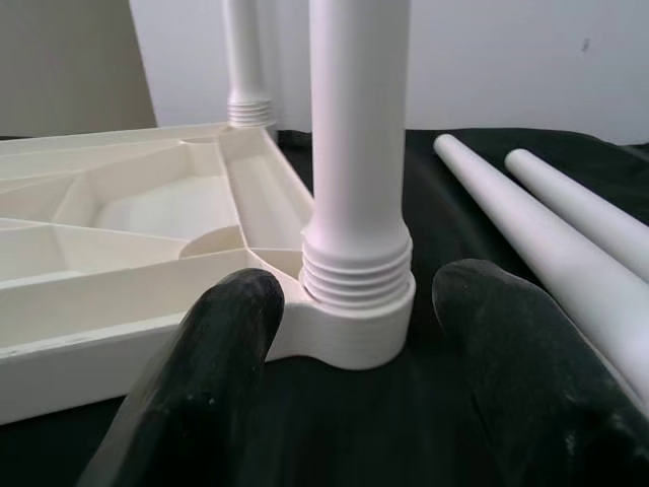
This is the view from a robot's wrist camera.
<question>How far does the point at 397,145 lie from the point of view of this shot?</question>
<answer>Around 5.9 inches.</answer>
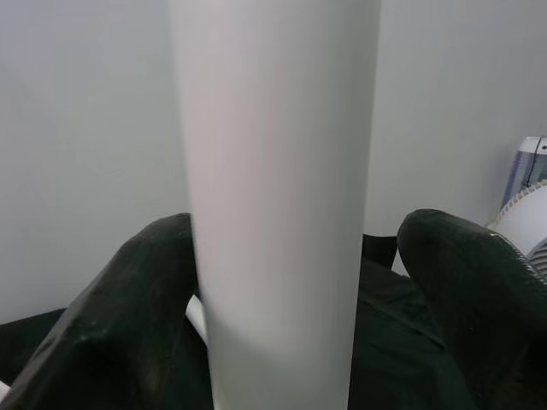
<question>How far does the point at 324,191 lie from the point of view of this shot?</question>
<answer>Around 2.5 inches.</answer>
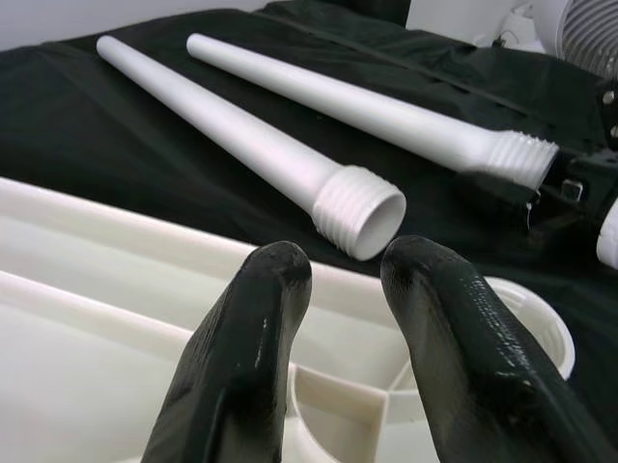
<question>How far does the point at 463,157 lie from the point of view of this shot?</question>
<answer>Around 10.5 inches.</answer>
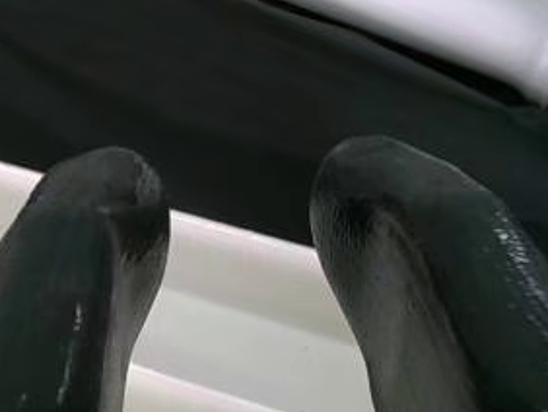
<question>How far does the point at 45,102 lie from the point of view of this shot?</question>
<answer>Around 13.1 inches.</answer>
